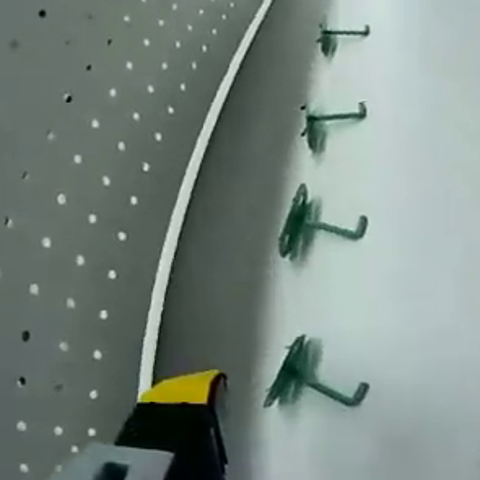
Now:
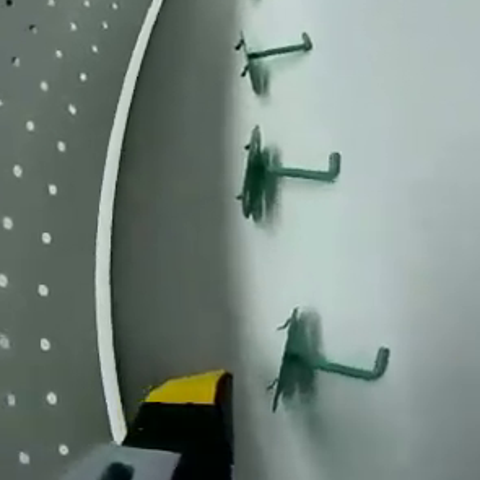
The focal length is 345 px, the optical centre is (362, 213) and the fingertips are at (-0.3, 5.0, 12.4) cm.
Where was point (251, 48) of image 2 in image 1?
[313, 110]
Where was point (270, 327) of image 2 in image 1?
[283, 346]
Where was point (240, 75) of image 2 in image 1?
[300, 134]
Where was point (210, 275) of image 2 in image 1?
[246, 296]
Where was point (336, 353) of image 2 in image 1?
[328, 377]
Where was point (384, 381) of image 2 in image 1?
[363, 408]
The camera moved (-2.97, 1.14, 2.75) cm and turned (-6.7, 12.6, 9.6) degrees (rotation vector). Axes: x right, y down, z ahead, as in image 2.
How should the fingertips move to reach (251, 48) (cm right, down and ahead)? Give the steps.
In image 1: (313, 110)
Lens distortion: too large to triangulate
Depth by eye: about 19.8 cm
Right of the camera: about -7.3 cm
Down from the camera: about -10.8 cm
From the fingertips = (right, down, depth) - fingertips = (-7.3, -10.8, 19.8) - (-0.3, 5.0, 12.4) = (-7.0, -15.8, 7.4) cm
Between the fingers? no
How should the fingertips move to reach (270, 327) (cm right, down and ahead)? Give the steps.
In image 1: (283, 346)
Lens distortion: large, but it has little effect on this depth
With the camera's turn undone = (283, 346) rotated by (6.7, -12.6, -9.6) degrees = (224, 327)
Parallax in x = 224 - 270 = -46 px
Pixels from centre = 224 - 362 = -138 px
Depth = (focal length * move right - pixels from centre * move ahead) / parallax = (345 * (-2.97) - (-138) * 2.75) / (-46) = (-1024.65 - (-379.5)) / (-46) = -645.15 / (-46) = 14.0 cm
Right of the camera: about -4.0 cm
Down from the camera: about 4.9 cm
From the fingertips = (right, down, depth) - fingertips = (-4.0, 4.9, 14.0) - (-0.3, 5.0, 12.4) = (-3.7, -0.1, 1.6) cm
Between the fingers? maybe
